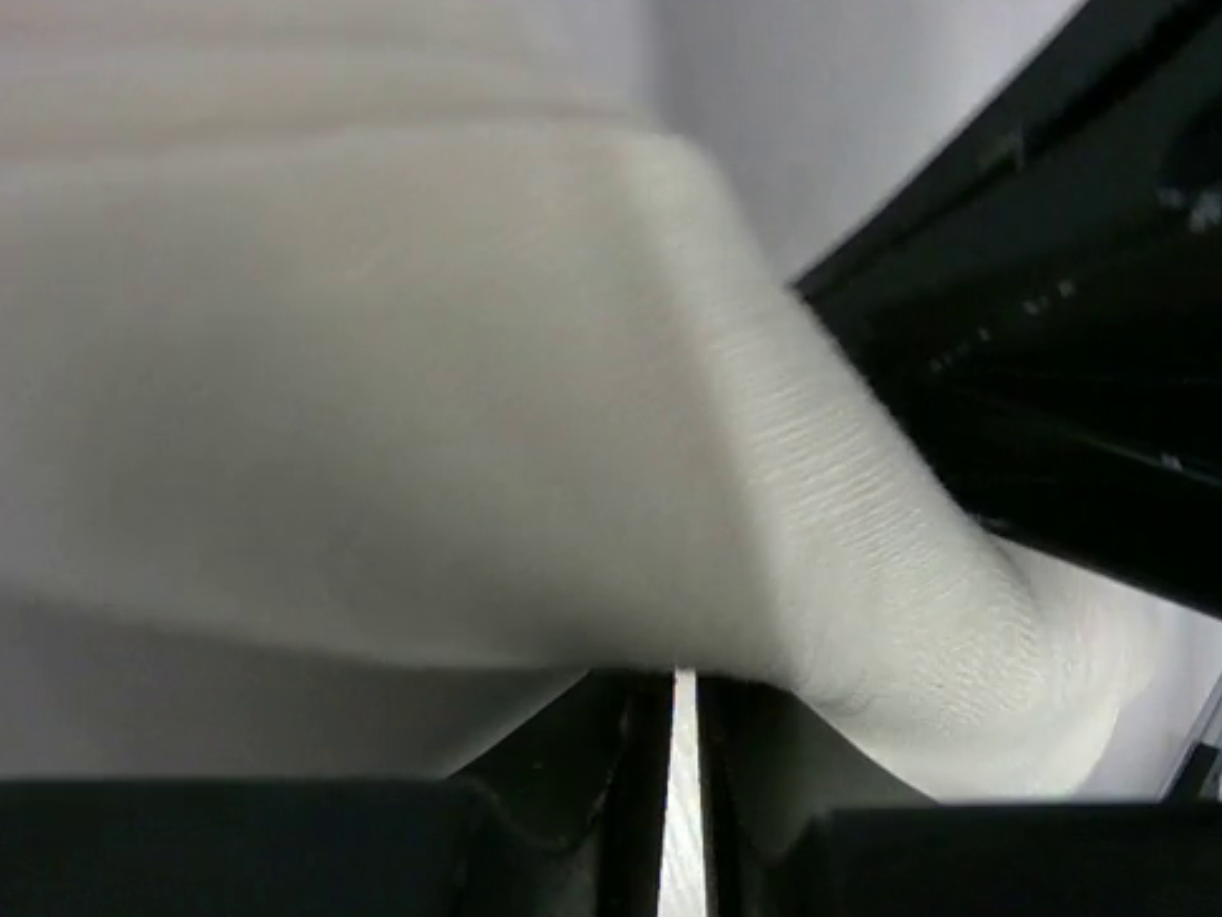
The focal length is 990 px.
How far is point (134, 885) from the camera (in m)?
0.03
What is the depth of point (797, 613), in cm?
12.4
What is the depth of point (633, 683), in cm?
10.7
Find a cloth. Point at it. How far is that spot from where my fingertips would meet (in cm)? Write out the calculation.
Where the fingertips would meet: pixel (670, 614), depth ~ 14.9 cm
Cloth: pixel (296, 323), depth ~ 9.8 cm
Forward = object depth - fingertip depth = 9.8 - 14.9 = -5.1 cm
Right of the fingertips ~ -3.7 cm
Down from the fingertips ~ -3.5 cm
Straight-line distance = sqrt(forward**2 + right**2 + down**2) = sqrt((-5.1)**2 + (-3.7)**2 + (-3.5)**2) = 7.2 cm
